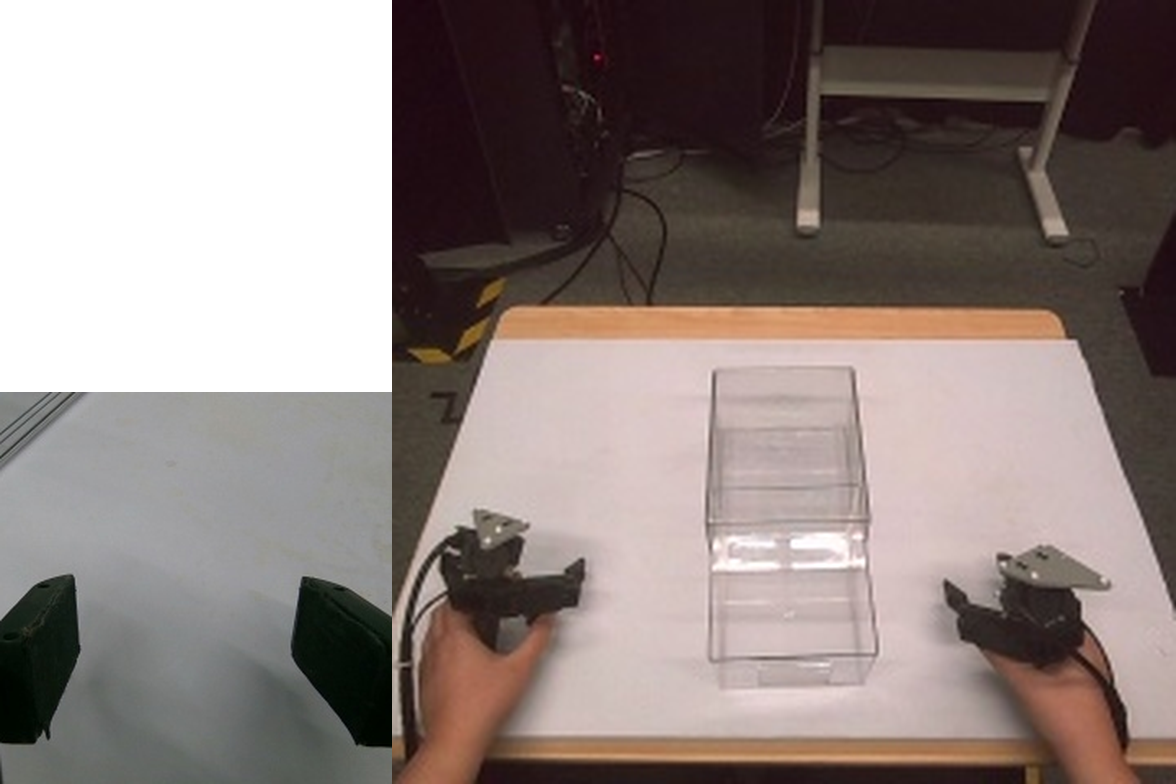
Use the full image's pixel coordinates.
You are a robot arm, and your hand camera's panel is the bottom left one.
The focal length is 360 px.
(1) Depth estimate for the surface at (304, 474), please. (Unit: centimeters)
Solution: About 17.8 cm from the camera.
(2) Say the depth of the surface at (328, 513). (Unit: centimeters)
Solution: Looks like 16.4 cm.
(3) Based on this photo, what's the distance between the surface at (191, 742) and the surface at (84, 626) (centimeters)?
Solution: It's about 5.2 cm.
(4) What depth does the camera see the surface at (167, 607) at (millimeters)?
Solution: Maybe 129 mm.
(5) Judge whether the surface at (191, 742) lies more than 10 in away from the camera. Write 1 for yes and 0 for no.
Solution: 0
